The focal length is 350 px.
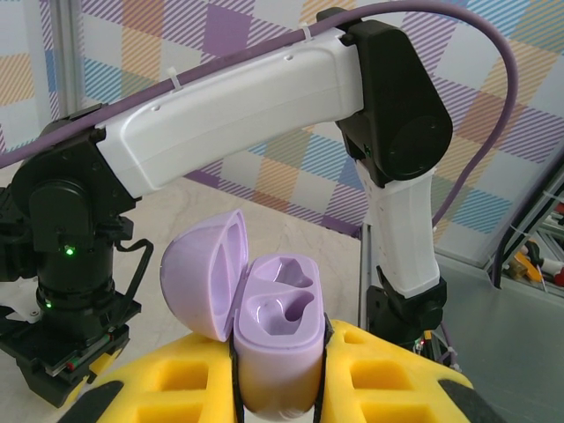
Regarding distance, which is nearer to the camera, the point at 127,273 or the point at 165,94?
the point at 165,94

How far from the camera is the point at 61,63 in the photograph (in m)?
0.741

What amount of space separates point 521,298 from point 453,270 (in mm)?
147

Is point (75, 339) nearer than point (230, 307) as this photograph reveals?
No

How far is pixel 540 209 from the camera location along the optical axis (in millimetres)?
675

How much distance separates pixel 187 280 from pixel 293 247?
23.53 inches

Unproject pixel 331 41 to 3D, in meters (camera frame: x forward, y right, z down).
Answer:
(0.221, 0.035, -0.110)

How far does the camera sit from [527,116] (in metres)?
0.628

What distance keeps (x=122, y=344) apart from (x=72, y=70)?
2.197 ft

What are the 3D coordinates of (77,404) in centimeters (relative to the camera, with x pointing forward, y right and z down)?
(5.5, -3.2, 3.1)

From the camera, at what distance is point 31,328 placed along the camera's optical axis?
0.989ft

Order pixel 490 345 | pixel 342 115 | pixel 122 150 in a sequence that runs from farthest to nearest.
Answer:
pixel 490 345 → pixel 342 115 → pixel 122 150

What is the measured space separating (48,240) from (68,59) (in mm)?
683

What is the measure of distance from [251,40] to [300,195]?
1.119 ft

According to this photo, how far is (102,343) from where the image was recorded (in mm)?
318

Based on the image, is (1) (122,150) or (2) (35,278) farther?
(2) (35,278)

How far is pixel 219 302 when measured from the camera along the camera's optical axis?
7.3 centimetres

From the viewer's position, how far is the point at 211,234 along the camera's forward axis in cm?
7.7

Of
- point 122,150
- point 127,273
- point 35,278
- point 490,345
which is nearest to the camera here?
point 122,150

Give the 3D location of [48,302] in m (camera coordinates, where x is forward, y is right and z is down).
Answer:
(0.281, -0.187, 0.074)

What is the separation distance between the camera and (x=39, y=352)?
284 mm

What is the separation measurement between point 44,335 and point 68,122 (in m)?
0.189

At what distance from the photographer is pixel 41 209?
215 millimetres
